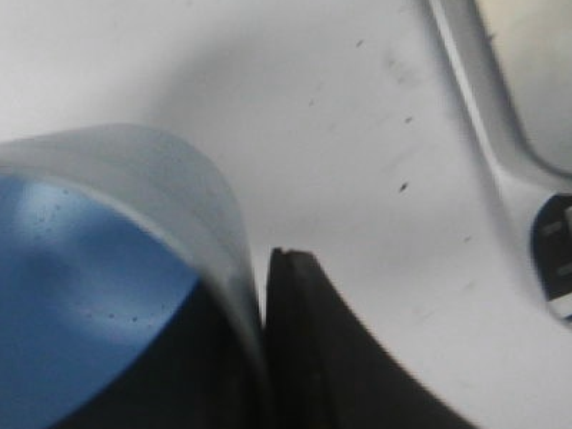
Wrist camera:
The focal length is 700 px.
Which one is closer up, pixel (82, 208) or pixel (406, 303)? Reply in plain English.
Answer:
It's pixel (82, 208).
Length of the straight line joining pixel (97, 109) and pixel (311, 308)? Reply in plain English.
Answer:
The distance is about 155 mm.
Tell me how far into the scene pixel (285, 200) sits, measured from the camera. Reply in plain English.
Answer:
Maybe 237 mm.
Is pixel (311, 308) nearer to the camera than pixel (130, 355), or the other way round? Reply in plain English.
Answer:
Looks like pixel (311, 308).
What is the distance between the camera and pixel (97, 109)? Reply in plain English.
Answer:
Close to 228 mm.
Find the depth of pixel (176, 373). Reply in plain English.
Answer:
It's 81 mm away.
